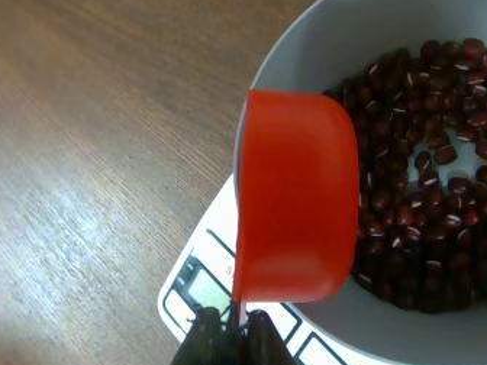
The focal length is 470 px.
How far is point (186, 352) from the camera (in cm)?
7.3
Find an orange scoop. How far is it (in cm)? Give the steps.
Location: (297, 155)
Edge pixels: (292, 300), (303, 95)
Apparent size = √((303 − 292)² + (300 − 95)²) = 205 px
Real size ≈ 5.0 cm
Depth = focal length × real size / apparent size = 470 × 5.0 / 205 = 11.5 cm
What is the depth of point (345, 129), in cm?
11.4
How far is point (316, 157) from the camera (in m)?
0.109
